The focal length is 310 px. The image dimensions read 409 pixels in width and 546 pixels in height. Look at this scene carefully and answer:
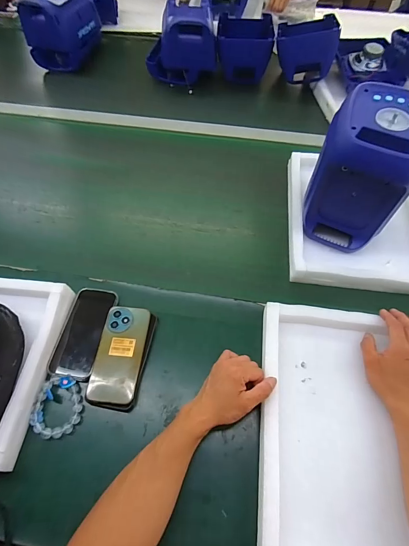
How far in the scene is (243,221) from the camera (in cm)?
71.1

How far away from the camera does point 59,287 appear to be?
0.55 meters

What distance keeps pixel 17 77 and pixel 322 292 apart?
141.5 centimetres

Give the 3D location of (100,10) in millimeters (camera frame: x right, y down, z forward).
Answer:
(-401, -1014, 1188)

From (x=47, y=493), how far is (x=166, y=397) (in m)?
0.20

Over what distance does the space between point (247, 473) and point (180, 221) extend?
498mm

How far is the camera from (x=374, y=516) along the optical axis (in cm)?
38.4

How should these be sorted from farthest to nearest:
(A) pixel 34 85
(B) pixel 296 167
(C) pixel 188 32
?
1. (A) pixel 34 85
2. (C) pixel 188 32
3. (B) pixel 296 167

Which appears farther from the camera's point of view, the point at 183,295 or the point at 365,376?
the point at 183,295

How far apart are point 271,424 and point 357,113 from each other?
1.625ft

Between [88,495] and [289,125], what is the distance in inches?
41.84

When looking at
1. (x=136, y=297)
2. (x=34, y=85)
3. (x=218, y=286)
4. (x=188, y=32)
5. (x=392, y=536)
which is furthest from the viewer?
(x=34, y=85)

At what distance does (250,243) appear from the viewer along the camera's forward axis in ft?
2.24

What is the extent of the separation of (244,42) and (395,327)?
3.112ft

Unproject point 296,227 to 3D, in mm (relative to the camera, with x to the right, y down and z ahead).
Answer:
(196, -97, 651)

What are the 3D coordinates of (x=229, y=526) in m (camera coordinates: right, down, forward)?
(0.032, 0.334, 0.406)

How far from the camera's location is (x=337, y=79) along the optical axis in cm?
101.6

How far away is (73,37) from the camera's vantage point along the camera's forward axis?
3.388 feet

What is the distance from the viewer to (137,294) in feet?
1.93

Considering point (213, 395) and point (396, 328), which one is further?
point (396, 328)

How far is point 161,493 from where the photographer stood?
0.39m

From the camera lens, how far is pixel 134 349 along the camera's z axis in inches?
20.26

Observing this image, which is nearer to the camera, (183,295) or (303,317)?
(303,317)
